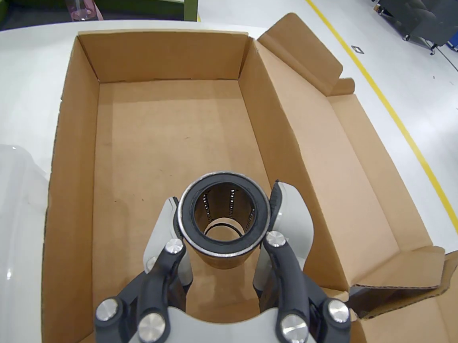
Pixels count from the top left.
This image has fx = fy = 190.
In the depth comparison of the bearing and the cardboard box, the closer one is the bearing.
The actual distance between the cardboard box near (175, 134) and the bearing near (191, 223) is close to 7.1 inches.
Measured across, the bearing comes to 2.0 inches.
